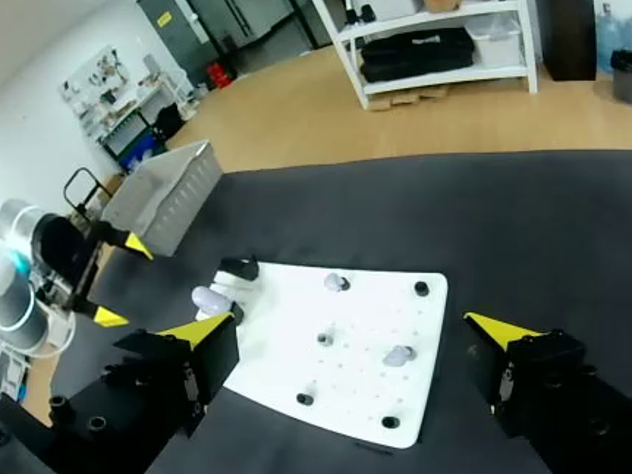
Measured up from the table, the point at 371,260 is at 0.0in.
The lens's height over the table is 10.3in.
